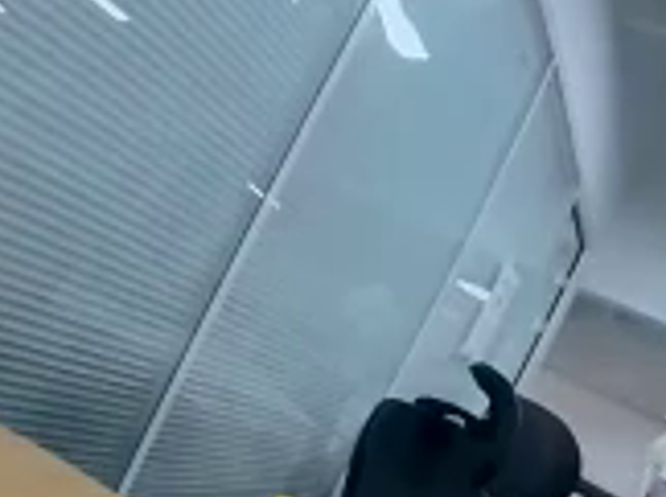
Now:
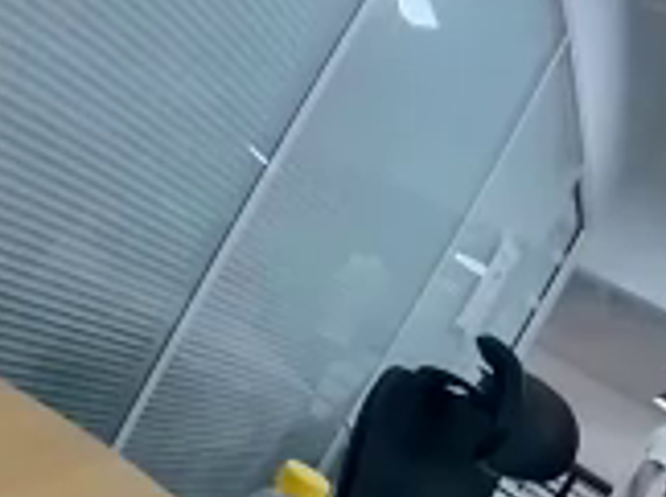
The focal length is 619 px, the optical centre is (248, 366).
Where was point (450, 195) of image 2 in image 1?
[447, 223]
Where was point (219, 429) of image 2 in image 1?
[226, 469]
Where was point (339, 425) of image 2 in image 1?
[344, 459]
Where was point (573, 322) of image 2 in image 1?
[579, 344]
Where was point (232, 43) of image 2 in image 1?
[219, 87]
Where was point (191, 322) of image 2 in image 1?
[193, 362]
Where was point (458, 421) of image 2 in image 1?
[456, 449]
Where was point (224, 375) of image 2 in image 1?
[228, 414]
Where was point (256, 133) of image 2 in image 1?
[252, 170]
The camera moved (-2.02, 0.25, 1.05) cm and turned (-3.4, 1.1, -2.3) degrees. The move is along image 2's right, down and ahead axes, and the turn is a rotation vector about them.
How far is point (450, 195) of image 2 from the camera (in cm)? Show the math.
Match in image 1: (447, 223)
Lens distortion: too large to triangulate
Depth ~ 187.9 cm
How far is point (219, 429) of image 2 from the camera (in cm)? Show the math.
Match in image 1: (226, 469)
Lens distortion: small
With the camera's turn undone = (226, 469) rotated by (3.4, -1.1, 2.3) degrees = (211, 430)
Parallax in x = 211 - 219 = -8 px, too small to triangulate
Depth ~ 158.7 cm
